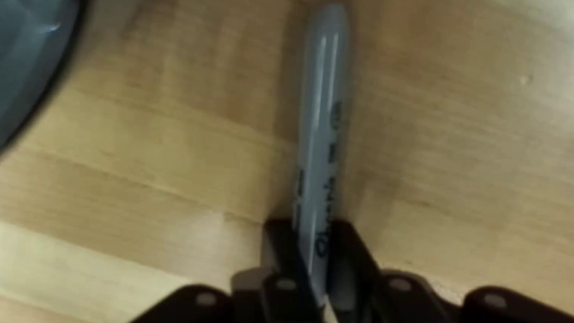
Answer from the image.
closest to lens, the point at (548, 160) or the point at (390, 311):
point at (390, 311)
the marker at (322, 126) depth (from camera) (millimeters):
150
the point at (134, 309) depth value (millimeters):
171
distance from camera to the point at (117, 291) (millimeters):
168
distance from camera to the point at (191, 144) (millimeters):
155
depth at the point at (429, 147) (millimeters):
164
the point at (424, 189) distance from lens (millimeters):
169
